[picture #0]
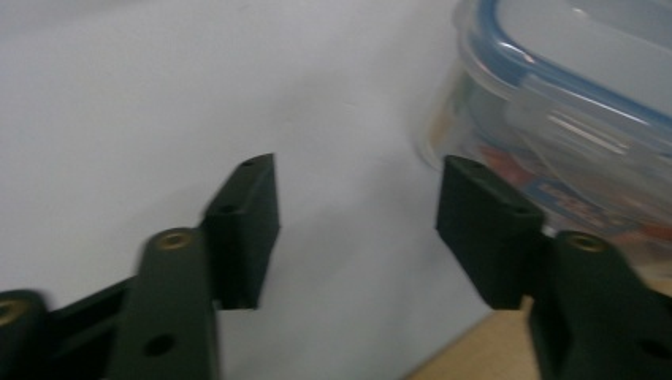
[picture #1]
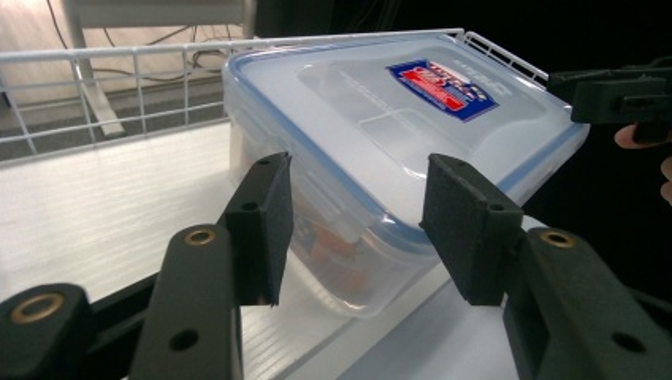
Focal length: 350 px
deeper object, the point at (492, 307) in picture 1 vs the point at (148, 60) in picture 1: point at (148, 60) in picture 1
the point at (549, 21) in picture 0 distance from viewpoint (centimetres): 20
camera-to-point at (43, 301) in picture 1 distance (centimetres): 6
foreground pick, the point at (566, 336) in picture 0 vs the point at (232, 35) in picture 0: point at (566, 336) in picture 0
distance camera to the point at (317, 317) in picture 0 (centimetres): 12
